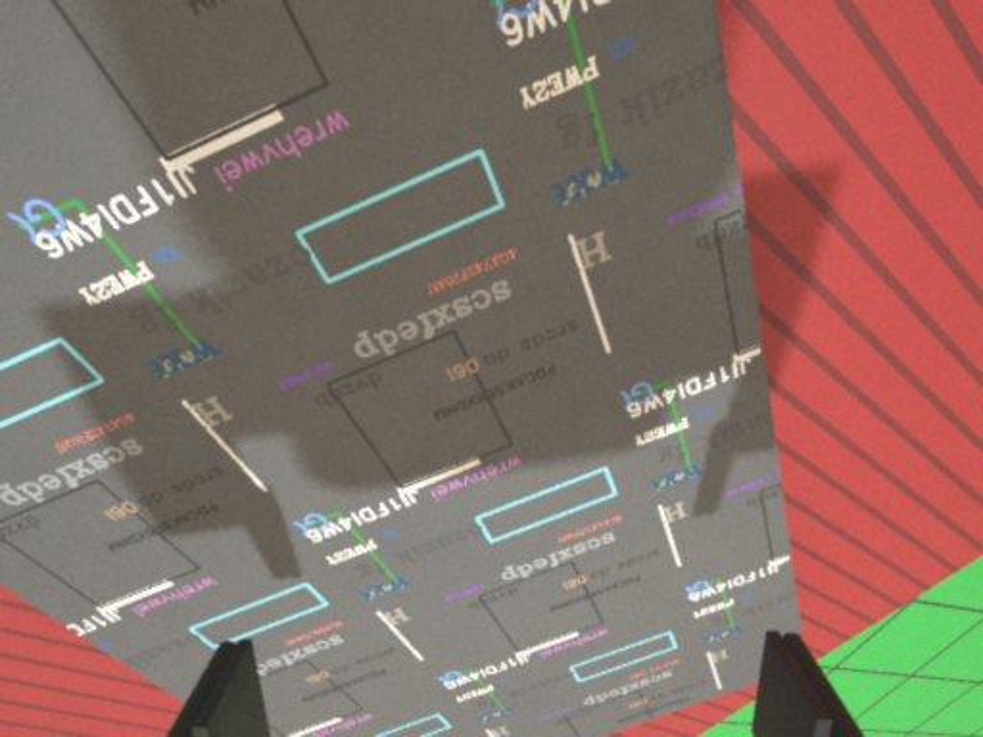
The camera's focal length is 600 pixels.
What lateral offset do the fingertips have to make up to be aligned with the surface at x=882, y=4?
Right: 5.0 centimeters.
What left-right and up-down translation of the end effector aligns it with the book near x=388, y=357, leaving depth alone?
Left: 1.7 centimeters / up: 4.5 centimeters.
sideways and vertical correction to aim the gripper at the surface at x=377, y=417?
Left: 2.0 centimeters / up: 3.5 centimeters.
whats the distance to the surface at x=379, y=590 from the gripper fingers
3.6 centimeters.
